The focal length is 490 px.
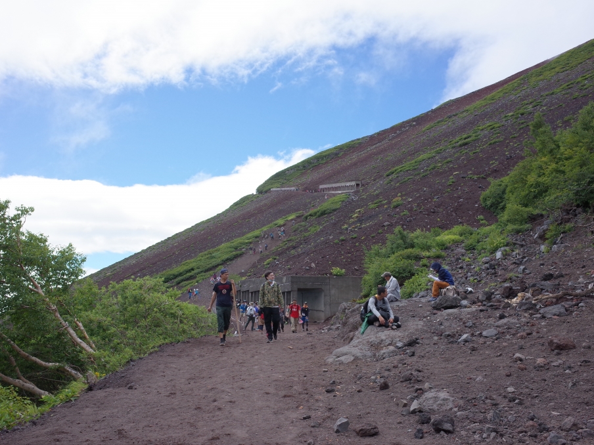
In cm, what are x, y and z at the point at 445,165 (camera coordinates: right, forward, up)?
(1368, 4521, 525)

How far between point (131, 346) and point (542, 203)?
1327cm

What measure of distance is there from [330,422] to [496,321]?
3606 mm

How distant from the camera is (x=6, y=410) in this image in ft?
21.6

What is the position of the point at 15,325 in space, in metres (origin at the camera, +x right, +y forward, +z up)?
(-7.13, 12.47, -2.60)

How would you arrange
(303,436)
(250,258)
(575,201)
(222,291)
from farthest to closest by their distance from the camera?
(250,258)
(575,201)
(222,291)
(303,436)

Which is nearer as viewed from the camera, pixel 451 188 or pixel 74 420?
pixel 74 420

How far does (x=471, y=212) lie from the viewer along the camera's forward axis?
1145 inches

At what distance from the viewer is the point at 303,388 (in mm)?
6277

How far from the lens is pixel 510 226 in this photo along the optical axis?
54.5 ft

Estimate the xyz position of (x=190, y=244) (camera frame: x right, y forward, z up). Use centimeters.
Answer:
(-1463, 6733, -302)

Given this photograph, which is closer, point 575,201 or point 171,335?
point 171,335

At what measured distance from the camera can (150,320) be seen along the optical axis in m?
11.1

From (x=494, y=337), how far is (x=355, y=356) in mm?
2019

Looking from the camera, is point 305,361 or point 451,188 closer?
point 305,361

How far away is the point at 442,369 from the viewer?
5768 mm

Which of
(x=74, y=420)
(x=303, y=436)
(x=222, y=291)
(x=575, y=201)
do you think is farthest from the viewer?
(x=575, y=201)

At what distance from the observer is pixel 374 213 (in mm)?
40559

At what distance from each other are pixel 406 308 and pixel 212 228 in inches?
2538

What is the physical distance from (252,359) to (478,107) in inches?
2728

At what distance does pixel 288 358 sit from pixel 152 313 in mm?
4069

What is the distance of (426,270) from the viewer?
16.1 meters

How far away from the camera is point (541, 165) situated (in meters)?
18.5
